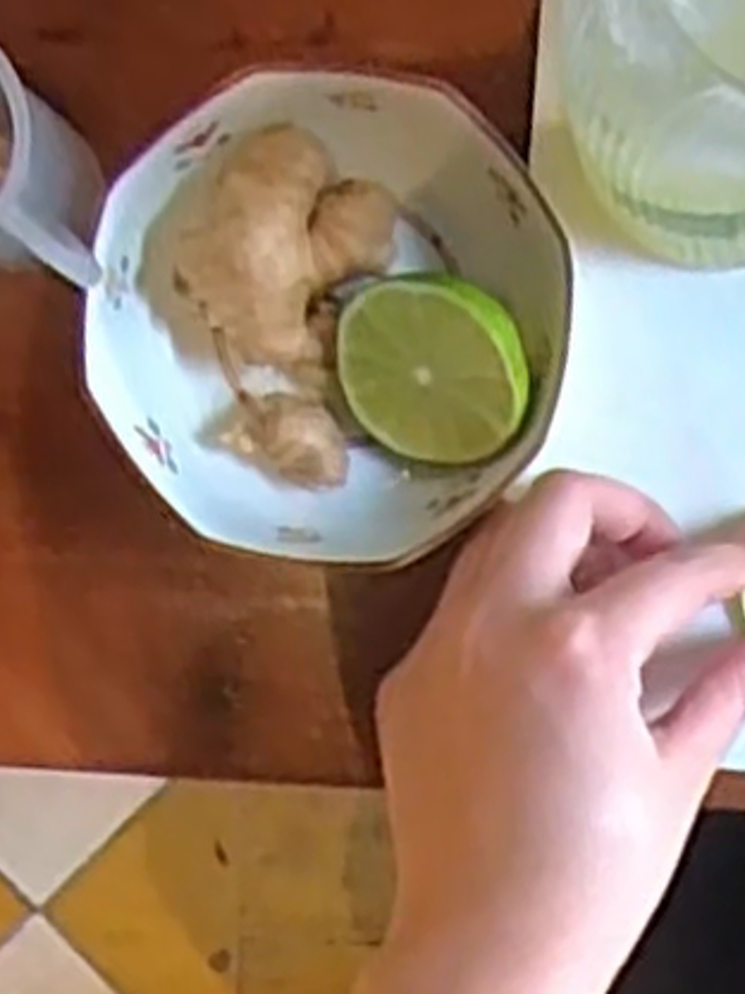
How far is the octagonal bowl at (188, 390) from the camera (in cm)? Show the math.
Opposite edges: (326, 71), (326, 564)
True span: about 12.4 cm
Span in the image = 564 - 71 = 493 px
Focal length: about 1610 px
Distance = focal length * true span / span in the image = 1610 * 12.4 / 493 = 40.5 cm
